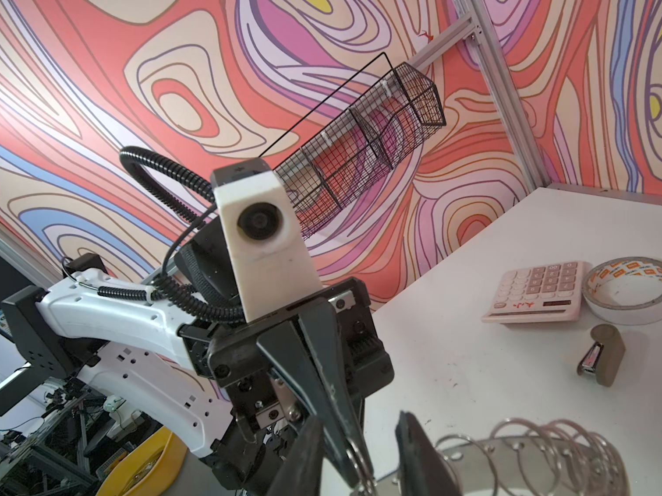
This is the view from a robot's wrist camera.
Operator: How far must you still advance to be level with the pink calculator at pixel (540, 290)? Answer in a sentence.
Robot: The pink calculator at pixel (540, 290) lies ahead of the gripper tips, along the gripper axis, by 31.1cm.
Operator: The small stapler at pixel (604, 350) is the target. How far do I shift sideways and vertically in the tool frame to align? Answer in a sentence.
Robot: The alignment correction needed for the small stapler at pixel (604, 350) in the gripper frame is 27.7cm right and 14.0cm down.
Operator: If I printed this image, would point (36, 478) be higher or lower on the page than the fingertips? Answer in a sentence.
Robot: Point (36, 478) is lower in the image.
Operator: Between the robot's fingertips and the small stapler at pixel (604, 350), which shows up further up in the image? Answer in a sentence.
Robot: In the image, the small stapler at pixel (604, 350) appears further up.
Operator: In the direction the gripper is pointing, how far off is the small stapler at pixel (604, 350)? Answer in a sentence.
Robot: Projected onto the approach axis, the distance from the fingertips to the small stapler at pixel (604, 350) comes to 18.4cm.
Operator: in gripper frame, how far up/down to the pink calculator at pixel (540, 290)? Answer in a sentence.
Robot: The TCP, moving up or down in the gripper frame to center on the pink calculator at pixel (540, 290), needs to go 14.8cm down.
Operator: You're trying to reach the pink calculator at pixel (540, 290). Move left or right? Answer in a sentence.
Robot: In this image, the pink calculator at pixel (540, 290) sits on the gripper's right.
